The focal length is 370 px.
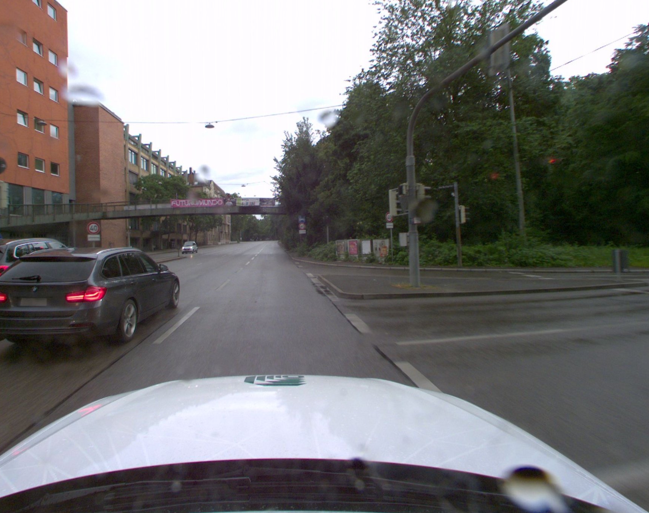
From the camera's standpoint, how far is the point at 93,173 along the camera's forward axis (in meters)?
40.9

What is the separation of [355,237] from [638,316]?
21.7 metres

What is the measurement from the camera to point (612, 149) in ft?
119

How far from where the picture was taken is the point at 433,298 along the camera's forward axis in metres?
10.0

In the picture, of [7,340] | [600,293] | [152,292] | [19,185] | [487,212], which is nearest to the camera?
[7,340]

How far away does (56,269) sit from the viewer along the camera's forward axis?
3790mm

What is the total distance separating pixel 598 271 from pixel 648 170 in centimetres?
1645

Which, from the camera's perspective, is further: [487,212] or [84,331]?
[487,212]

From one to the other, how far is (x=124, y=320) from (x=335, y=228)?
1010 inches

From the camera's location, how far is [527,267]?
20.1m

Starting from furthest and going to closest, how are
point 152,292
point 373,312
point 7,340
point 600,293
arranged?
point 600,293 > point 373,312 > point 152,292 > point 7,340

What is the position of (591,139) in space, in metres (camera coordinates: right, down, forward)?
(19.73, -8.84, 30.75)

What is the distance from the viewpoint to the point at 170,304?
7.66 meters

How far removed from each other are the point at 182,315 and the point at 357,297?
448 centimetres

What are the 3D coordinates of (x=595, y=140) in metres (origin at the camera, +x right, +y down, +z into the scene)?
(20.21, -8.85, 31.08)

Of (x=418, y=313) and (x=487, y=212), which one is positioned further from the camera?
(x=487, y=212)

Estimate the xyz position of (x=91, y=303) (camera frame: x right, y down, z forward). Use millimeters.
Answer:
(-2913, 582, 4218)

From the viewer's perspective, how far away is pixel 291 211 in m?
32.7

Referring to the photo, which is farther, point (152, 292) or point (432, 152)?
point (432, 152)

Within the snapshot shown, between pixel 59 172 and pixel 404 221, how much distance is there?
35.2 metres

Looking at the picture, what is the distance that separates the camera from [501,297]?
10713 mm

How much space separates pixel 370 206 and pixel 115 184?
36.2 m

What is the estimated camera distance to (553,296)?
10782mm
